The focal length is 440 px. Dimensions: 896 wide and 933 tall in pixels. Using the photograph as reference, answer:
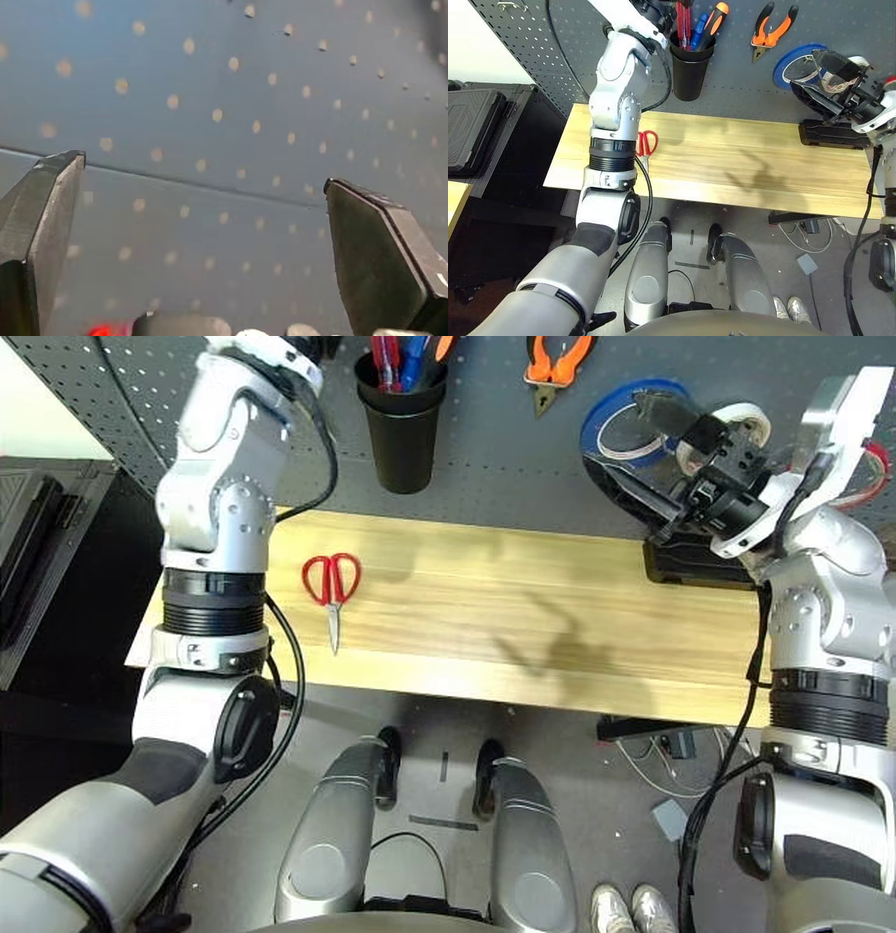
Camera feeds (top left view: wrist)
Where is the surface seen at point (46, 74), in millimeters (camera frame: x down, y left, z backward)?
(-36, 68, -162)

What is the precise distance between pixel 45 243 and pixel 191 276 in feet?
0.452

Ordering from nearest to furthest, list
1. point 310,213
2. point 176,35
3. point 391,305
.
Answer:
point 391,305 < point 176,35 < point 310,213

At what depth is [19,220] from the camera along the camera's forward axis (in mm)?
89

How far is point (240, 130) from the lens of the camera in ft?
0.706

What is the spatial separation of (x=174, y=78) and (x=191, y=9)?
0.098 feet

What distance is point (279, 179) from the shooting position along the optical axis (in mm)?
237

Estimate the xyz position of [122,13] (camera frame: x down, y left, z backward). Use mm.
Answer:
(-61, 40, -171)

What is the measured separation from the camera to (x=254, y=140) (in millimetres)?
222

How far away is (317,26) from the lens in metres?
0.224

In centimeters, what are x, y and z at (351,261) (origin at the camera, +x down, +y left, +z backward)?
(2.3, -3.1, -11.2)

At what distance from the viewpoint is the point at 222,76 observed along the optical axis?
0.664ft

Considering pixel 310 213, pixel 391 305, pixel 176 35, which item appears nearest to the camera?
pixel 391 305

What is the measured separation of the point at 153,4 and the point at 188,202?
0.090 meters

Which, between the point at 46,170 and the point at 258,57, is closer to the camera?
the point at 46,170

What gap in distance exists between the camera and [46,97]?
164 millimetres

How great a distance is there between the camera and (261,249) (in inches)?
9.54

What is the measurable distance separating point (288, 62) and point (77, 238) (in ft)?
0.425

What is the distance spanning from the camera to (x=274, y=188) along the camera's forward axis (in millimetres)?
236

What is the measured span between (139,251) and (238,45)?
10.5cm

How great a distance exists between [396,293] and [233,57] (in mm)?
137

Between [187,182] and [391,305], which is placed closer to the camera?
[391,305]

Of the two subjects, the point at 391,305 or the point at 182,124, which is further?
the point at 182,124
